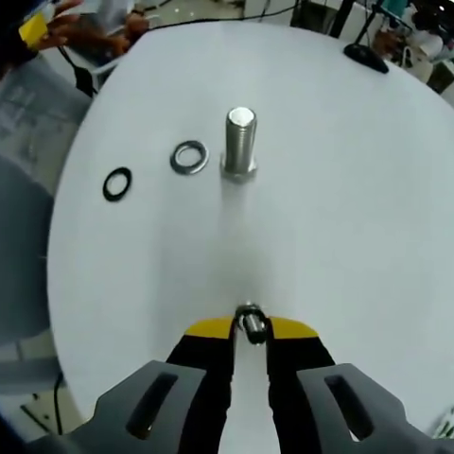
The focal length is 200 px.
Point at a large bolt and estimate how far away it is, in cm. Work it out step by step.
Pixel: (239, 143)
Edge pixels: (225, 142), (254, 142)
Size in the image = 254 - 225 = 29 px
Actual size ~ 1.8 cm
Distance from the camera = focal length * actual size / size in the image = 200 * 1.8 / 29 = 12.4 cm
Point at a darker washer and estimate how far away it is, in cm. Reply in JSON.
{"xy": [117, 184], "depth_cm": 15.6}
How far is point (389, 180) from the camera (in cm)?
17.3
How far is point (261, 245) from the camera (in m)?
0.152
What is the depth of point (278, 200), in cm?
16.0
